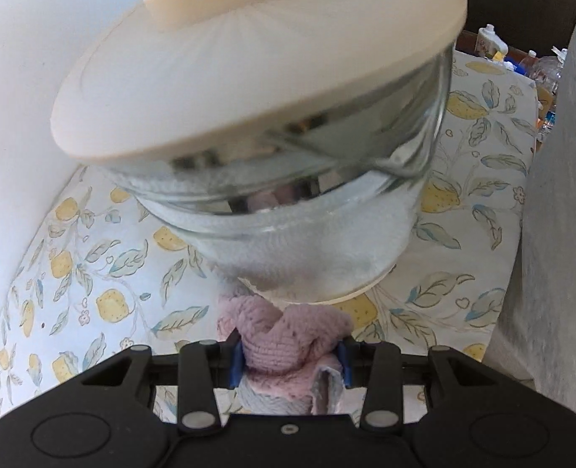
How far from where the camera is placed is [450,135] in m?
0.24

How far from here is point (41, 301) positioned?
274mm

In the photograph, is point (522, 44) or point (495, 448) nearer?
point (495, 448)

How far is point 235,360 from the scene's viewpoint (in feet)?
0.33

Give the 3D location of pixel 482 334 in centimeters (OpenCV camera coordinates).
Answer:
(12.9, 6.5, 17.2)

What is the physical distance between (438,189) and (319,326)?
16.6 cm

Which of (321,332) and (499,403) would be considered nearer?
(499,403)

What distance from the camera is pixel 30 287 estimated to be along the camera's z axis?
289 millimetres

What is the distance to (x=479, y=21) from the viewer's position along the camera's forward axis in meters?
1.16

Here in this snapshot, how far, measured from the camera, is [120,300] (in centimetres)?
24.9

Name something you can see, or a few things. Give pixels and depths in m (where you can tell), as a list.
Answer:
- lemon-print tablecloth (94, 283): 0.263 m
- cream lid (258, 60)
- glass jug (291, 216)
- bunched pink cloth (287, 342): 0.109 m

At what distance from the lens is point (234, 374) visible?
99mm

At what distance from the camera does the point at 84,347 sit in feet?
0.77

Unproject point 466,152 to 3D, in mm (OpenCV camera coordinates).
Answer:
(149, -71, 227)

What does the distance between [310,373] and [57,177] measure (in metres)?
0.42

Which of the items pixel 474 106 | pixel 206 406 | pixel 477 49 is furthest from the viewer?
pixel 477 49

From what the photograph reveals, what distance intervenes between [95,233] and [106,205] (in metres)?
0.03

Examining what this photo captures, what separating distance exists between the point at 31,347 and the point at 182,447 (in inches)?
13.92
